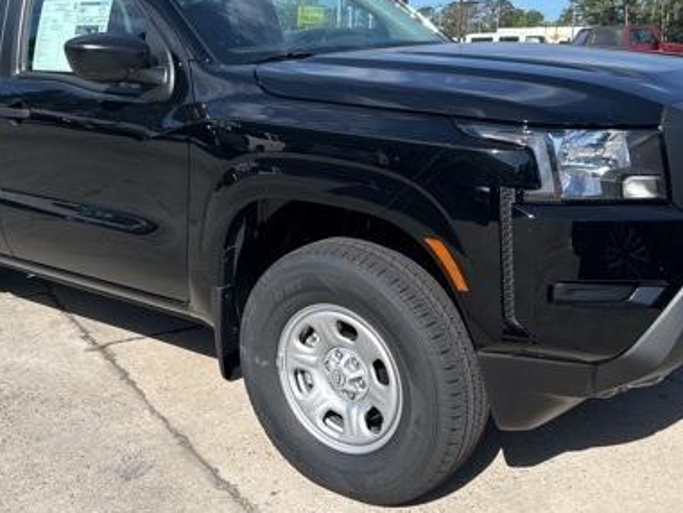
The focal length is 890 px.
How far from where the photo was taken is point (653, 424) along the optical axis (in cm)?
363

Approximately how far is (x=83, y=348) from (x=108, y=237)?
105 centimetres

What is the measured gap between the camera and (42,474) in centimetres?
309

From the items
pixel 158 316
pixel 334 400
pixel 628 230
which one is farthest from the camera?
pixel 158 316

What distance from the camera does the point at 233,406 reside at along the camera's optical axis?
3.69 metres

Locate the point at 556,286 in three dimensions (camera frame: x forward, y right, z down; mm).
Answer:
(2428, 566, 76)

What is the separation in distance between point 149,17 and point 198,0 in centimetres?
21

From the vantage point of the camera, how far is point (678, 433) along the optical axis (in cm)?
356

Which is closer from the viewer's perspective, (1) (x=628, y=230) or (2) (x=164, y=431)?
(1) (x=628, y=230)

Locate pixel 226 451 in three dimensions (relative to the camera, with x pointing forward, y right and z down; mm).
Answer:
(3309, -427, 719)

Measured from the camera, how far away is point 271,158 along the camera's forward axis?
2.81 m

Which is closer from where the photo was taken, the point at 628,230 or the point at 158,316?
the point at 628,230

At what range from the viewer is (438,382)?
265cm

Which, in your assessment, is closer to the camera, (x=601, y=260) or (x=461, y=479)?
(x=601, y=260)

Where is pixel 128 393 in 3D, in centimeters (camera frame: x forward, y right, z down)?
(379, -92, 59)

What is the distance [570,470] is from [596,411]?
539 mm

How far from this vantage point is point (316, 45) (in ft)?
11.3

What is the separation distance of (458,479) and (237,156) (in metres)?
1.34

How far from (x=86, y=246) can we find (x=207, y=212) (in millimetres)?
768

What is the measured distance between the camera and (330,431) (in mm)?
3012

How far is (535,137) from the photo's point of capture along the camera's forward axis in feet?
7.86

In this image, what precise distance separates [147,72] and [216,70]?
28cm

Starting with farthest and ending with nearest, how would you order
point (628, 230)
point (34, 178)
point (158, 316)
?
point (158, 316) > point (34, 178) > point (628, 230)
